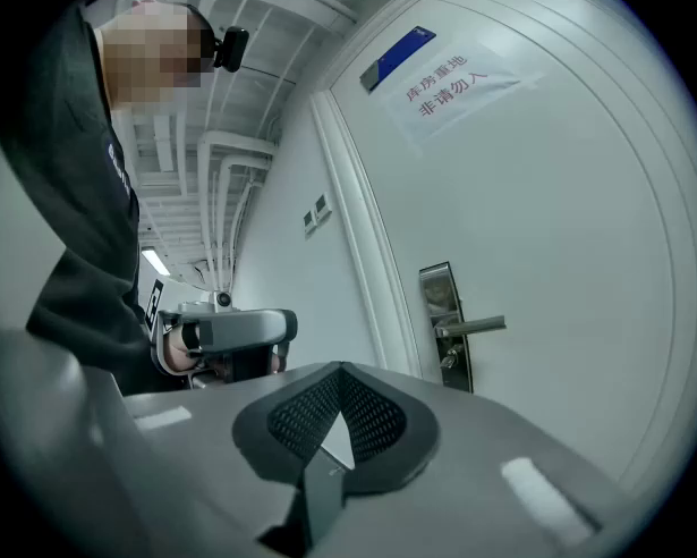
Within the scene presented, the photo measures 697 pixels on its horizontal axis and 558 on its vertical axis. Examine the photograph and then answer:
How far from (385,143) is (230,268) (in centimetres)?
351.9

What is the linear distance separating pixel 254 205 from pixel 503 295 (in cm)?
191.7

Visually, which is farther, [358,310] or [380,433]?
[358,310]

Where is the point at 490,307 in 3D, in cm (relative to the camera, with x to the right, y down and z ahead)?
(27.0, 5.5, 27.0)

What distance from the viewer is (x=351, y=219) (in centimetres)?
49.2

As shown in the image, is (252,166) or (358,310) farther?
(252,166)

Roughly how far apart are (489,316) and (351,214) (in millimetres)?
431

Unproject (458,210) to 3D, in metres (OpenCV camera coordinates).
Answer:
(0.220, -0.138, 0.295)

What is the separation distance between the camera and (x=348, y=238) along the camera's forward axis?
0.542m

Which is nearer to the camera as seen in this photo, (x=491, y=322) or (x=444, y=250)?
(x=491, y=322)

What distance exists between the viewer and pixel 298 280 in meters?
0.848

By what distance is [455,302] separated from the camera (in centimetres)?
31.5

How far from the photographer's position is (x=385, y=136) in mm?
388

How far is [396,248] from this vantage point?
0.420 meters

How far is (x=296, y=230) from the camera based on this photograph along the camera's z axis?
81.8cm

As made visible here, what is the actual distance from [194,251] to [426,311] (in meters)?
3.776

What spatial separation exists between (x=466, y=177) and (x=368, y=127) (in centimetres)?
35.1

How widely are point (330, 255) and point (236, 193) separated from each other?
1.732 m

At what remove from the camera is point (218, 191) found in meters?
1.217

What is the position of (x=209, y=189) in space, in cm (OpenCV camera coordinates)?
(-134.2, -85.8, 127.1)

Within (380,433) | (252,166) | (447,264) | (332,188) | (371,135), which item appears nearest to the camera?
(380,433)

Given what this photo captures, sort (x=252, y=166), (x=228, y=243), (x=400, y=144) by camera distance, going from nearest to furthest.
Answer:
(x=400, y=144), (x=252, y=166), (x=228, y=243)

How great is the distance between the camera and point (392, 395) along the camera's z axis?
6.6cm
